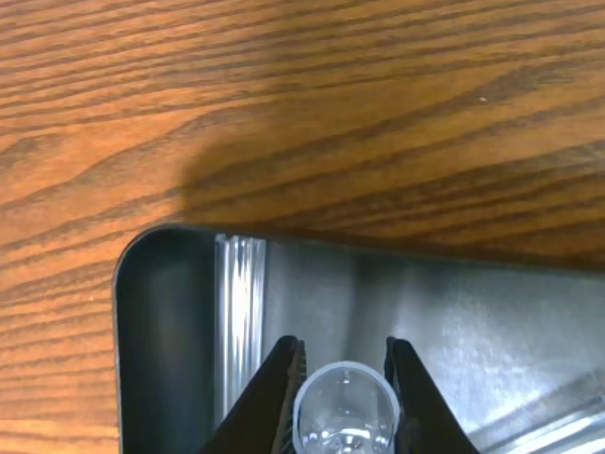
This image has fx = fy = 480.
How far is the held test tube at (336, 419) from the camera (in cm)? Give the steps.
Physical size ≈ 1.7 cm
Edge pixels: (293, 419), (398, 419)
Apparent size = 398 − 293 = 105 px
Distance from the camera = focal length × physical size ÷ apparent size = 480 × 1.7 ÷ 105 = 7.8 cm
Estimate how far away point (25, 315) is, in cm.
20.6
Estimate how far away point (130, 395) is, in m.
0.15
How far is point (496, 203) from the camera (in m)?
0.15
